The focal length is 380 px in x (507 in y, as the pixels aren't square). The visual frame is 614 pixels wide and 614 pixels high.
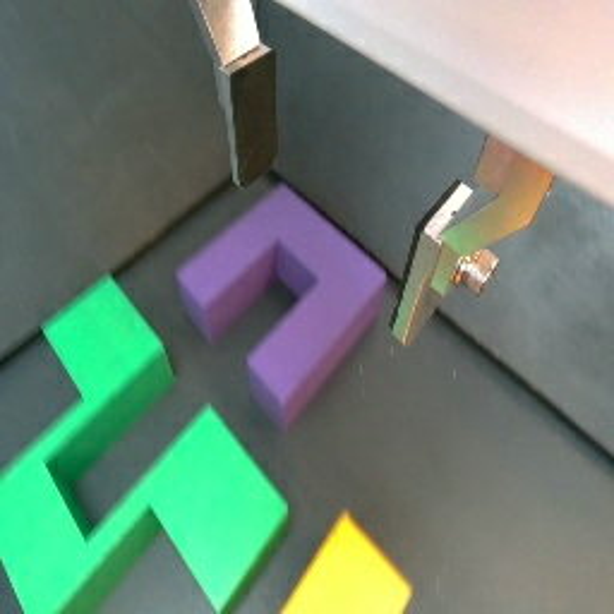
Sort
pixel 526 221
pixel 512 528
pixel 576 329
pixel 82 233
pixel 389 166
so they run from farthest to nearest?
pixel 389 166 → pixel 82 233 → pixel 576 329 → pixel 512 528 → pixel 526 221

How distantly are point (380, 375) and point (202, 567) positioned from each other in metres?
0.139

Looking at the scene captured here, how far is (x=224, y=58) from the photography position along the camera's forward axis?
0.461 feet

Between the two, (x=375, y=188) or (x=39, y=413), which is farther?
(x=375, y=188)

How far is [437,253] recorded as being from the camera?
0.358 ft

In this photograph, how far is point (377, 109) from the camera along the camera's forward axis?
28.8cm

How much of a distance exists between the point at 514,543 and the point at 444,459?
47mm

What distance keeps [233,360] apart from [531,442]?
0.193m

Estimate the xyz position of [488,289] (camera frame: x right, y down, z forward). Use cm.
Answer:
(12.9, -1.1, 25.6)

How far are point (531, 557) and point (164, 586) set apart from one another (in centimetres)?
19.5

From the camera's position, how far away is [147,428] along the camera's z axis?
0.744 ft

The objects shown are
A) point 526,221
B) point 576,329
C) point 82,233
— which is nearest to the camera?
point 526,221

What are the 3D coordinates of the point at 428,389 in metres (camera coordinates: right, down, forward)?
(0.085, 0.040, 0.247)

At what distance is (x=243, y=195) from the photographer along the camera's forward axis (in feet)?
1.071

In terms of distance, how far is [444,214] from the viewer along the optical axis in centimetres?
10.9

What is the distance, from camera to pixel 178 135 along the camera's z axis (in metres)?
0.298

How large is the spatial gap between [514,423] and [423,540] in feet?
0.287

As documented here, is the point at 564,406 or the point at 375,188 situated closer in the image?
the point at 564,406

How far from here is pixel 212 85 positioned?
0.314 metres

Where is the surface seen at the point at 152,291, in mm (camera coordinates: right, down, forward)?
(-108, -10, 275)

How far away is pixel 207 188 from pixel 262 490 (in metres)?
0.203

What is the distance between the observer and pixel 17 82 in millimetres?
236

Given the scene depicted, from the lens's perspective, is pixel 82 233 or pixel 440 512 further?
pixel 82 233
